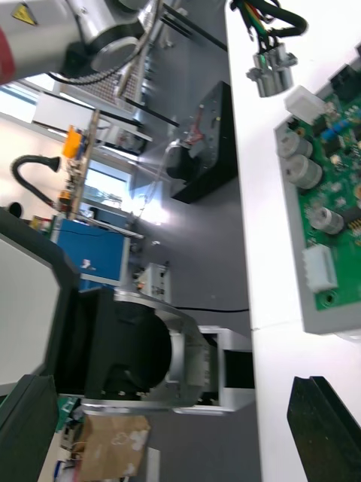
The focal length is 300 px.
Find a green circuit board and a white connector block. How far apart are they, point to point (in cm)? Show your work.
Green circuit board: pixel (340, 186), depth ≈ 16.7 cm
White connector block: pixel (319, 263), depth ≈ 15.7 cm
Offset across the image ≈ 4.7 cm
Depth offset = 16.7 − 15.7 = 1.0 cm
Distance = √(offset across the image² + depth offset²) = √(4.7² + 1.0²) = 4.8 cm
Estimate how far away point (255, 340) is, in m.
0.400
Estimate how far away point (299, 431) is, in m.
0.097
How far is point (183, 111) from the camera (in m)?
2.811
